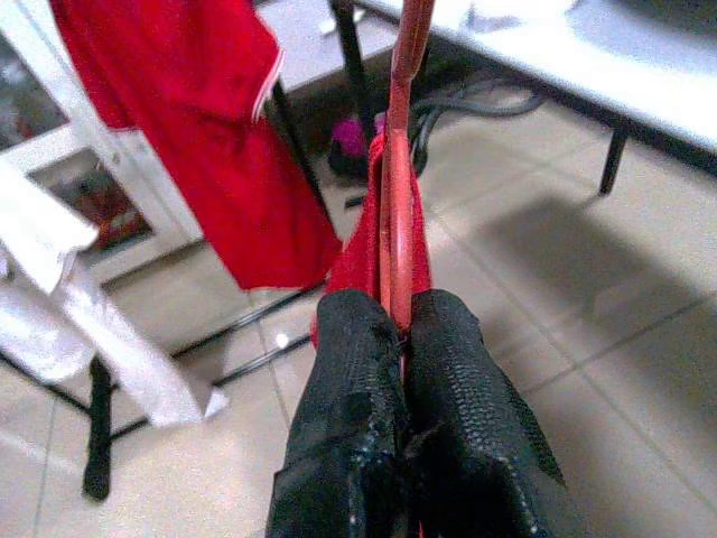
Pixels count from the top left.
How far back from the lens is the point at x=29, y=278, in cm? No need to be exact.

I'd estimate 63 centimeters.

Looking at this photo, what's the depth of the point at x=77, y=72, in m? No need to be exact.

0.69 meters.

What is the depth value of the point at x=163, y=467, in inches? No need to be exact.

Around 34 inches.

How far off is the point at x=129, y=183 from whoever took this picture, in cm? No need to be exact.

Approximately 111 centimeters.

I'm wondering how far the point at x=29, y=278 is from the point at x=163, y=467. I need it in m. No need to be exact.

Best guess: 0.45 meters.

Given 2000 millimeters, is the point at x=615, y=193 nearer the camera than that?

yes

